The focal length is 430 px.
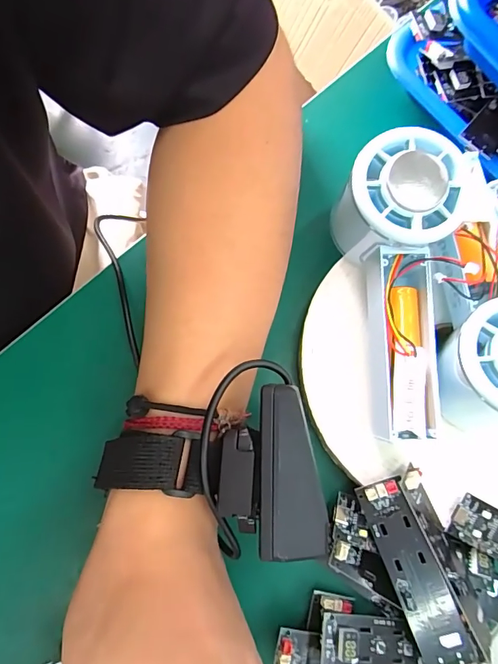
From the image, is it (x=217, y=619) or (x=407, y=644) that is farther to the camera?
(x=407, y=644)

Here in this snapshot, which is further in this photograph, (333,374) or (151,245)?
(333,374)

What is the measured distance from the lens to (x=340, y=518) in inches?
8.70

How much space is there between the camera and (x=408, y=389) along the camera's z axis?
211 mm

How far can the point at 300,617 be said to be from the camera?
8.90 inches

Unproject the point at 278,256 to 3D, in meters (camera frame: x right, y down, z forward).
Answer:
(0.015, -0.038, 0.219)

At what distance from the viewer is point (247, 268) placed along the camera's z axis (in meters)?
0.206

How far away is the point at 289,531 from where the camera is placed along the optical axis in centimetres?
17.5

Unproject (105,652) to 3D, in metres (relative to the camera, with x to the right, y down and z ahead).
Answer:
(-0.051, 0.114, 0.153)

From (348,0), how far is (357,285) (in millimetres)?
783

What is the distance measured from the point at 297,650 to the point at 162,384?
0.145 meters

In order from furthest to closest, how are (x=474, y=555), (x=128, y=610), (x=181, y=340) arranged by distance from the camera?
(x=474, y=555)
(x=181, y=340)
(x=128, y=610)

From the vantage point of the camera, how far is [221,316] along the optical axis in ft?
0.652

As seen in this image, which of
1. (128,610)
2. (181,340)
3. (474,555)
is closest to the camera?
(128,610)

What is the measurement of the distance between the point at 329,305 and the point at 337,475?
0.096m

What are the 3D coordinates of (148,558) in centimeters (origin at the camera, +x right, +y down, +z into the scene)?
(-4.0, 9.1, 17.3)

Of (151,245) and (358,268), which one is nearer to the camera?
(151,245)

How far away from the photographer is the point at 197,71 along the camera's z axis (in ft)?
0.607

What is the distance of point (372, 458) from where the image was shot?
233mm

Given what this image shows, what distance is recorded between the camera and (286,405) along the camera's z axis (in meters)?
0.180

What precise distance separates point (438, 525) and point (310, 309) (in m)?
0.133

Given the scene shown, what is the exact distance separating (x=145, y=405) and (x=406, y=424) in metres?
0.125

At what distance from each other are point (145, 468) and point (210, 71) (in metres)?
0.173
